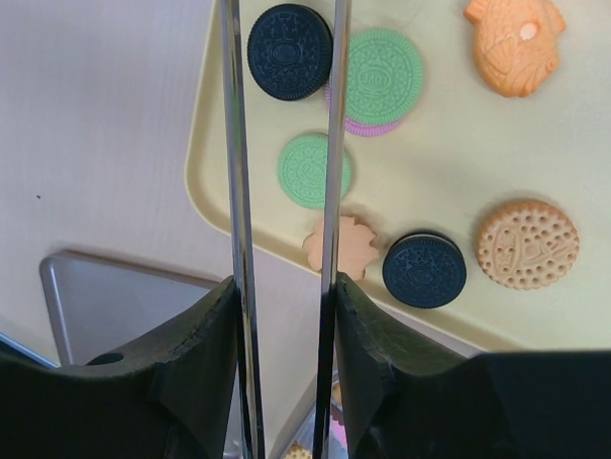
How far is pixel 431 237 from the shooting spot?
0.222 m

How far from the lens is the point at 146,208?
0.289 metres

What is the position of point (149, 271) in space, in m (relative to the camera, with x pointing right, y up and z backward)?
(-0.122, -0.033, -0.311)

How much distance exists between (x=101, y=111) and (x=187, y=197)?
81mm

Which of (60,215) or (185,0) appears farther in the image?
(60,215)

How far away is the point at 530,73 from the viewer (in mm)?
179

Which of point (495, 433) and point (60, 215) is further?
point (60, 215)

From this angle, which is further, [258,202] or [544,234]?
[258,202]

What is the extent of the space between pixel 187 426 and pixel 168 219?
0.233 metres

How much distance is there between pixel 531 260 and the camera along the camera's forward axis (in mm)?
209

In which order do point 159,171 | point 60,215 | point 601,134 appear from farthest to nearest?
point 60,215 > point 159,171 > point 601,134

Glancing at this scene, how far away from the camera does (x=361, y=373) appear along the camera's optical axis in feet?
0.253

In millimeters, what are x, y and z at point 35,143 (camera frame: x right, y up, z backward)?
(-203, 65, -295)

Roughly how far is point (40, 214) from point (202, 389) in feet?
1.028

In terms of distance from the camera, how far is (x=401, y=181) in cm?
22.4

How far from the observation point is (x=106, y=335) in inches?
14.03

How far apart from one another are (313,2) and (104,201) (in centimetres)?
20.6

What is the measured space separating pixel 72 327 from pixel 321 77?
32.7 centimetres

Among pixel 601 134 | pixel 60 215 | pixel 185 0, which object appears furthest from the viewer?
pixel 60 215

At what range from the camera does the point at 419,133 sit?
21.1cm

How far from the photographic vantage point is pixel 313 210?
246mm

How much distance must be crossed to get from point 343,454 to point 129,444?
28.6 centimetres

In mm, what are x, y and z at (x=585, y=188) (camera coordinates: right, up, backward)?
(140, 20, -198)
